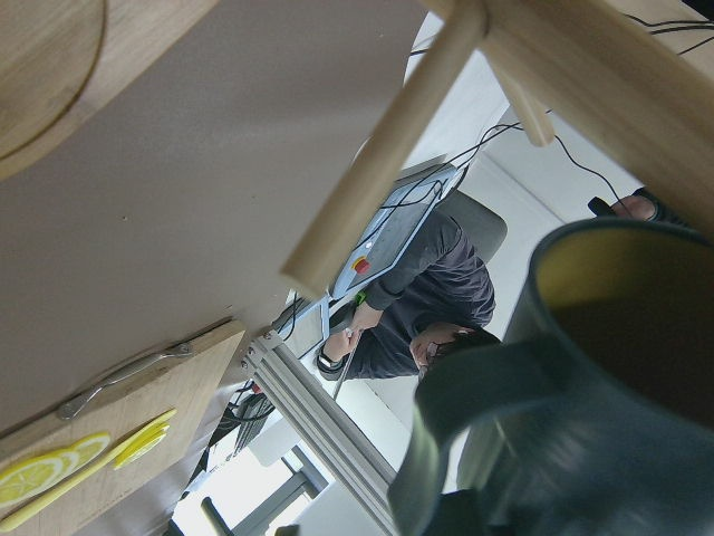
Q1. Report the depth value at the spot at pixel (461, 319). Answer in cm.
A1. 138.8cm.

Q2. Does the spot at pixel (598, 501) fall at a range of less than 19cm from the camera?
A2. Yes.

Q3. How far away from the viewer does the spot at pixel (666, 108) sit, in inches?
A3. 4.2in.

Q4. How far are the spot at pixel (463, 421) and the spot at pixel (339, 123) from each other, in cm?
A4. 31.5cm.

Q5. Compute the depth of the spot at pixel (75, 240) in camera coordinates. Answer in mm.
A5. 275mm.

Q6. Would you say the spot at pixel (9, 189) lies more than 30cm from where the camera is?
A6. No.

